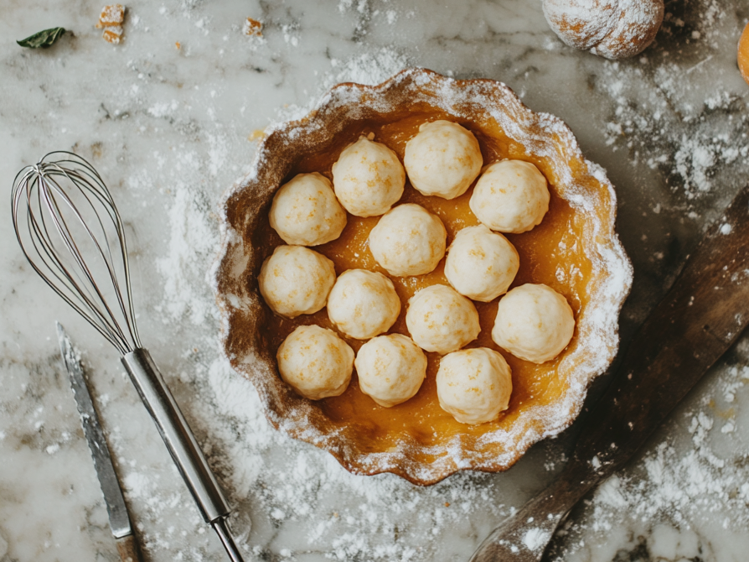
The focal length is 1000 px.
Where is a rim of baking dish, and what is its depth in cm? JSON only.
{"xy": [318, 137], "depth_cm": 56.8}
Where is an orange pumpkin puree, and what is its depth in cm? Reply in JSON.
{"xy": [352, 251], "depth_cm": 59.9}
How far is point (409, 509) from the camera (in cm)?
60.7
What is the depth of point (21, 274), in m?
0.613
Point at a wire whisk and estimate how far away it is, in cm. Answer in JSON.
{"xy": [105, 299], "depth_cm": 60.7}
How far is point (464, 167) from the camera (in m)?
0.568
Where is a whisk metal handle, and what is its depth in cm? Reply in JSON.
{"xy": [187, 457], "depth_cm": 55.0}
